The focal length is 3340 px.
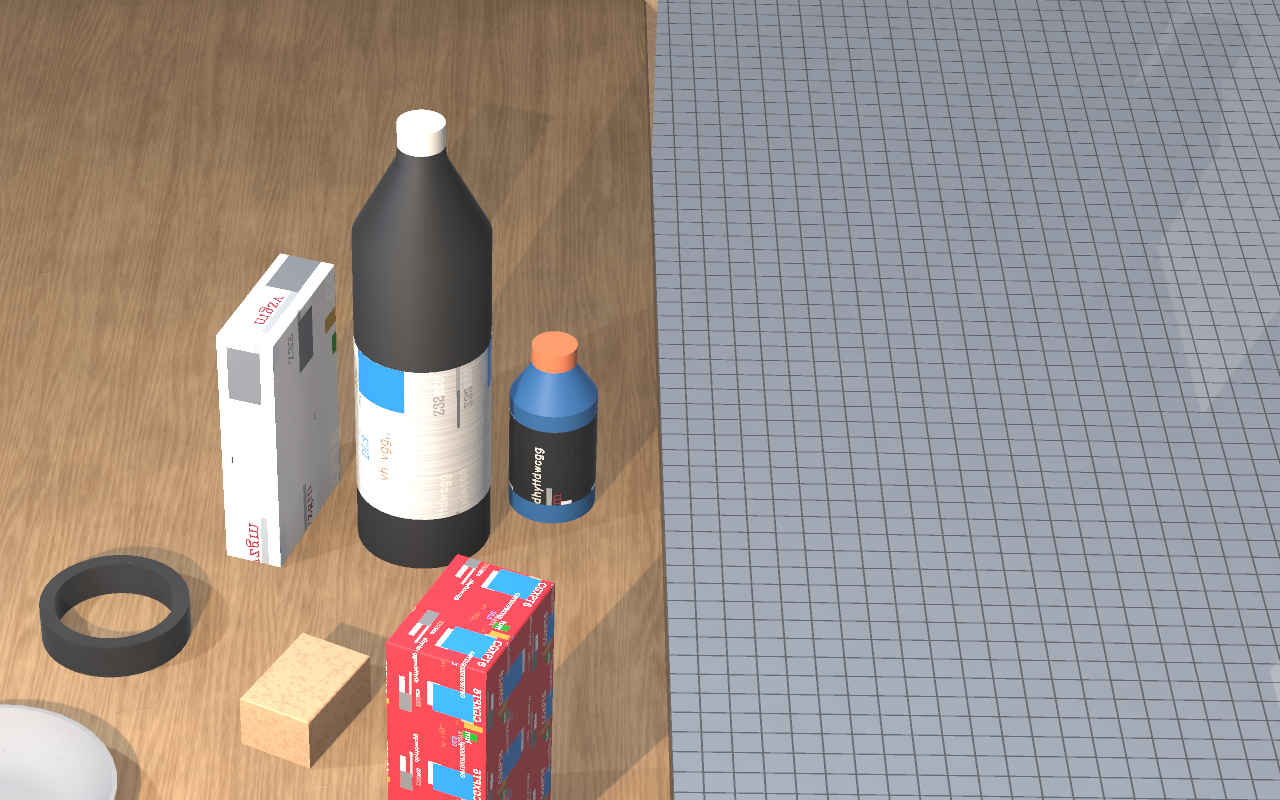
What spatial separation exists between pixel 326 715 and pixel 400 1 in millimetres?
964

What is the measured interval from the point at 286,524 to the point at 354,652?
0.496ft

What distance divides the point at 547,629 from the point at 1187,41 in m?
2.392

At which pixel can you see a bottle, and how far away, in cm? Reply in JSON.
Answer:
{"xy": [422, 356], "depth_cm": 208.8}

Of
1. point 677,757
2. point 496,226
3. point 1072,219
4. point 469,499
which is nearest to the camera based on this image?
point 469,499

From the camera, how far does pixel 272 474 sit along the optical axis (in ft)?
7.012

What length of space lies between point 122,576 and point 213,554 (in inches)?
2.75

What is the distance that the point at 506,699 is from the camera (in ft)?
6.143

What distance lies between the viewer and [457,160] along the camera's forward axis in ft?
8.568

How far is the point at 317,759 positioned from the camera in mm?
2023

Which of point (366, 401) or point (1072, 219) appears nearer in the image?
point (366, 401)

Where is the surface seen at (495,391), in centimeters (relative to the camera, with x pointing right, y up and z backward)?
(-10.2, 0.6, -235.3)

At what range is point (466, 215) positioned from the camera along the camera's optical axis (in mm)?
2062

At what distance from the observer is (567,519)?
7.313 feet

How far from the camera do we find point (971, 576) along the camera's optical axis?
3.214 meters

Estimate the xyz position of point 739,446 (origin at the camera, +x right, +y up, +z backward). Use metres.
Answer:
(0.101, -0.047, -3.379)

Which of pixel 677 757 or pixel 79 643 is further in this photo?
pixel 677 757

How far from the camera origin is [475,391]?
2.124 metres
